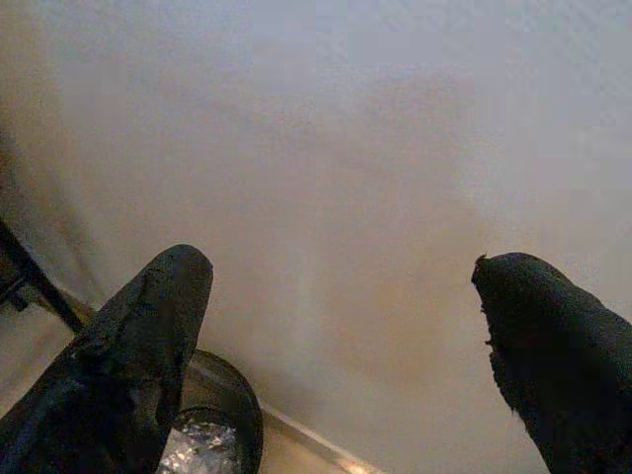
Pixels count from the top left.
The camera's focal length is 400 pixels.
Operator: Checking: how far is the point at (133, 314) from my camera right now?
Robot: 6.8 cm
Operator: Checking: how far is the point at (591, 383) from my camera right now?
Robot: 6.4 cm
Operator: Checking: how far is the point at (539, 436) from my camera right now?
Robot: 7.7 cm
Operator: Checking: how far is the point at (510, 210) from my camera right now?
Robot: 21.0 cm
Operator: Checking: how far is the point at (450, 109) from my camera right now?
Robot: 19.1 cm
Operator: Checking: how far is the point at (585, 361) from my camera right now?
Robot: 6.5 cm
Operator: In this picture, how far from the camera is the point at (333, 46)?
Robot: 19.8 cm
